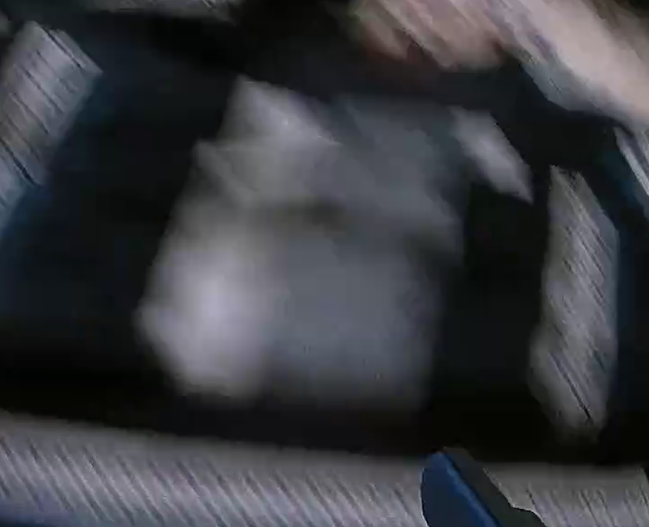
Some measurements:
From where the camera stands, is the surface at <355, 440> or the surface at <621, 389> closer? the surface at <355, 440>
Which would the camera see as farther away: the surface at <607, 426> or the surface at <268, 450>? the surface at <607, 426>
The surface at <621, 389> and the surface at <473, 245>: distance? approx. 11.3 cm
Of the surface at <473, 245> and the surface at <67, 337>, which has the smaller depth? the surface at <67, 337>
Say the depth of the surface at <146, 97>. approx. 26.5 cm
How far apart are the surface at <607, 426> and the surface at <67, 337> in real space, point to point? approx. 26.2 cm
Determine the distance from the surface at <146, 97> to the surface at <355, 440>. approx. 19.4 cm
